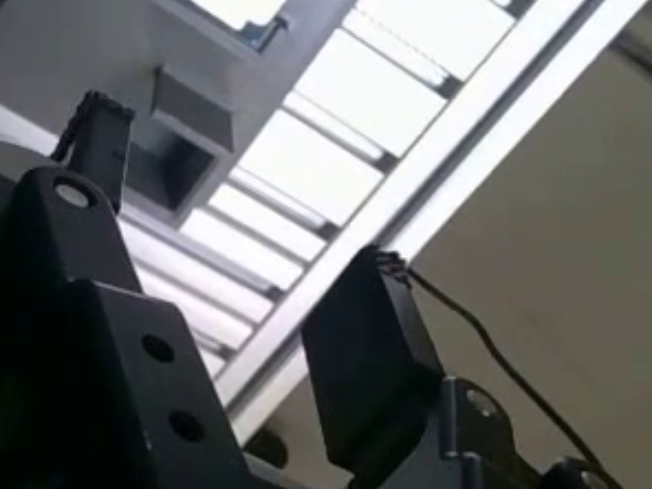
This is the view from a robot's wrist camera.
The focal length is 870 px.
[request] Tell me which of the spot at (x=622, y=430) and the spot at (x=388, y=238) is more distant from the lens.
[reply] The spot at (x=622, y=430).
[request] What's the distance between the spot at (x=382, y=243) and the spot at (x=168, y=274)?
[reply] Approx. 0.095 m.
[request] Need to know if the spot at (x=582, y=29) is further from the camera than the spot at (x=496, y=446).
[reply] Yes.
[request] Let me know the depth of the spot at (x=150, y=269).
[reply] Approx. 0.380 m.
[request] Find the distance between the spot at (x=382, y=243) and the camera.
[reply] Approx. 0.389 m.
